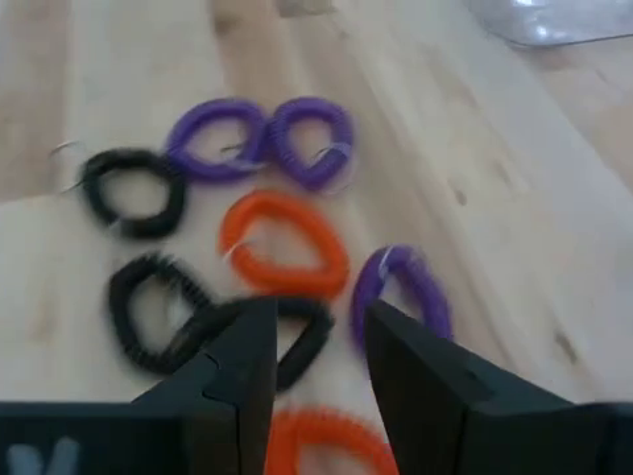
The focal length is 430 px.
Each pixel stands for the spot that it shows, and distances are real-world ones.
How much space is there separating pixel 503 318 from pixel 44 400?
0.561 ft

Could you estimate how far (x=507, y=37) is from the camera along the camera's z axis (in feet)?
0.899

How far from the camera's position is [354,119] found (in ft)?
0.742

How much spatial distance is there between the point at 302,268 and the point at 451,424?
0.370ft

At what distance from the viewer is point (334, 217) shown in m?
0.191

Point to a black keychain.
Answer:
(278, 323)

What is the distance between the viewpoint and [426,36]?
0.270 m

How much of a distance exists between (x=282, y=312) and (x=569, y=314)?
11.2 cm

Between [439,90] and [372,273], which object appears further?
[439,90]

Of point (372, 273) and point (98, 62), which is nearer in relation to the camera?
point (372, 273)

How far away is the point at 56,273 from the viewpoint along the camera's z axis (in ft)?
0.542

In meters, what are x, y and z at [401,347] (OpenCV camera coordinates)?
(0.016, 0.020, 0.081)

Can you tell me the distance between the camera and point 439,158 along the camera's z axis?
0.215 meters

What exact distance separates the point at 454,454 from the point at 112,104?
0.226m

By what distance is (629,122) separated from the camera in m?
0.239

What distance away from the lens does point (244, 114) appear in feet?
0.719

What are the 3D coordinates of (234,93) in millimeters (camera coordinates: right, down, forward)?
(-45, -79, 231)
